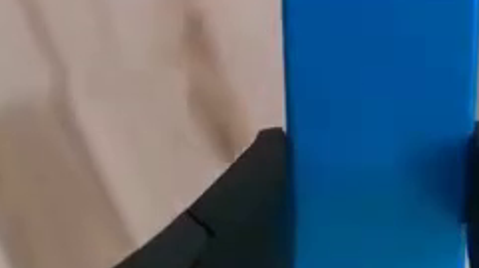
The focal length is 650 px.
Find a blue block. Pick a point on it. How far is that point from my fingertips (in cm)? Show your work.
Where the fingertips would meet: at (373, 156), depth ≈ 10.9 cm
Blue block: at (380, 6), depth ≈ 8.8 cm
Forward = object depth - fingertip depth = 8.8 - 10.9 = -2.1 cm
Right of the fingertips ≈ -0.1 cm
Down from the fingertips ≈ -2.4 cm
Straight-line distance = √(forward² + right² + down²) = √((-2.1)² + (-0.1)² + (-2.4)²) = 3.2 cm
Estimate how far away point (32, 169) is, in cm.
19.8
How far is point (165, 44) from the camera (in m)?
0.192
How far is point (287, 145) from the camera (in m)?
0.097
